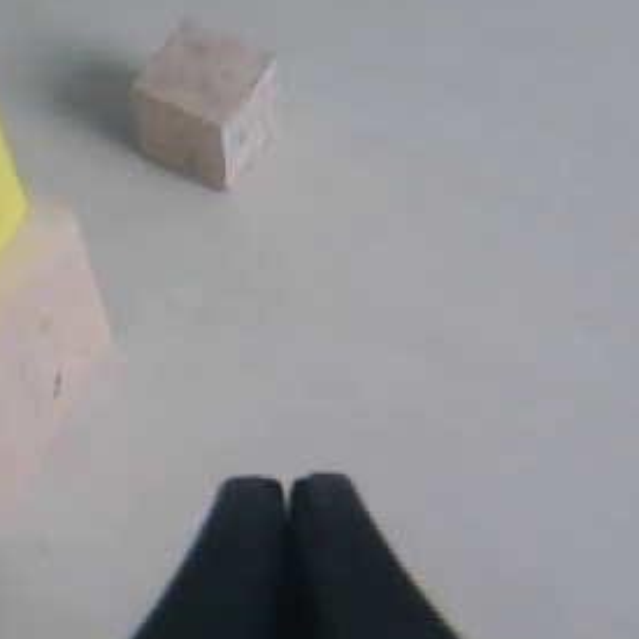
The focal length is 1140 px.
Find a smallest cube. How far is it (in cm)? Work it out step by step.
Position in the image: (207, 91)
Opposite edges: (174, 170), (235, 39)
Apparent size = sqrt((235 - 174)^2 + (170 - 39)^2) = 145 px
Real size ≈ 5.5 cm
Depth = focal length * real size / apparent size = 1140 * 5.5 / 145 = 43.2 cm
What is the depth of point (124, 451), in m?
0.383
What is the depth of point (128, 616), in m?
0.354
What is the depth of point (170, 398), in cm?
39.3
